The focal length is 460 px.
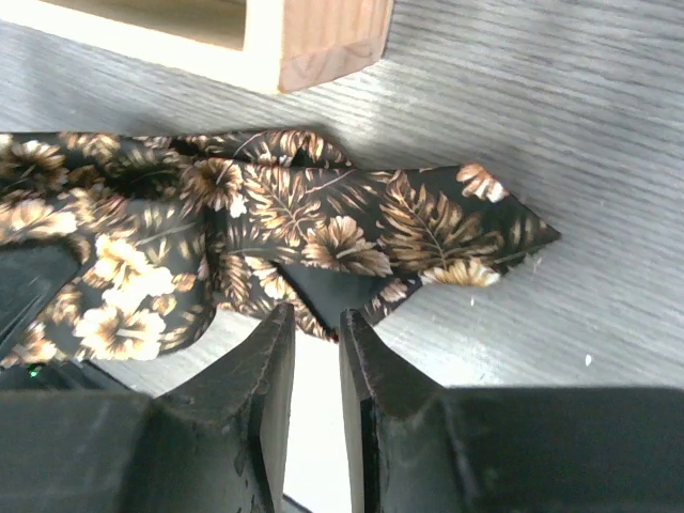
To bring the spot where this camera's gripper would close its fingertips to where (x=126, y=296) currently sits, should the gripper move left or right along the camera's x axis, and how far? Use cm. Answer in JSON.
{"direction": "left", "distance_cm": 6.3}

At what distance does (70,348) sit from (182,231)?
0.065 m

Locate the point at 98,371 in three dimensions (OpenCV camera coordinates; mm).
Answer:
(-163, 77, 301)

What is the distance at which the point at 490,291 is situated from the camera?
5.33 inches

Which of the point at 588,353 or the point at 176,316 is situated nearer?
the point at 588,353

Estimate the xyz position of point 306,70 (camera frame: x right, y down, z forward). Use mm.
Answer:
(-7, -35, 86)

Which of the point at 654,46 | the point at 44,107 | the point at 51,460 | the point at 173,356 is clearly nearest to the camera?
the point at 51,460

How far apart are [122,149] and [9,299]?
63mm

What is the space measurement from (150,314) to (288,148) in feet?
0.237

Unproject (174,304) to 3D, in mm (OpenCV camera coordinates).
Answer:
(-55, 16, 151)

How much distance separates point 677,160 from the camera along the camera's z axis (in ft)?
0.328

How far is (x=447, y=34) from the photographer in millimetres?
109

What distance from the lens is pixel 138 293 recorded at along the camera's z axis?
0.493 ft

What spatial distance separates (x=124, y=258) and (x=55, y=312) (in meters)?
0.037

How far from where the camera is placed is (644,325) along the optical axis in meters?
0.119

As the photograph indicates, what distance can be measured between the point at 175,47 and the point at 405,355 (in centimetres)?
12.0

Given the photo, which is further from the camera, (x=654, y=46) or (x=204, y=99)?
(x=204, y=99)

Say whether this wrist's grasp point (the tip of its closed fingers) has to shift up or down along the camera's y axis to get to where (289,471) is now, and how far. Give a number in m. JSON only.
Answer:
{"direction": "down", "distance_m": 0.094}

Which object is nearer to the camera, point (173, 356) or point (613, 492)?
point (613, 492)

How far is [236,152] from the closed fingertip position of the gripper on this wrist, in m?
0.060

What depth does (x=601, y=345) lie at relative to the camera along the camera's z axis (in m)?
0.127

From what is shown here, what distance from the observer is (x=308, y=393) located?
201 mm

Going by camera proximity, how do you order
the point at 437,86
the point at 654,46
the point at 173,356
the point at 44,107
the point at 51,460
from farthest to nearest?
the point at 173,356, the point at 44,107, the point at 437,86, the point at 654,46, the point at 51,460

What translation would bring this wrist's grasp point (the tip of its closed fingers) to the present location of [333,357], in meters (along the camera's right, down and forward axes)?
(0.005, 0.020, 0.033)

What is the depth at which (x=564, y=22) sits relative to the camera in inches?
3.86

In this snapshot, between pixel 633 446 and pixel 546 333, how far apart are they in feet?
0.355

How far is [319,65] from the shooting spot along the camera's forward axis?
8.9 centimetres
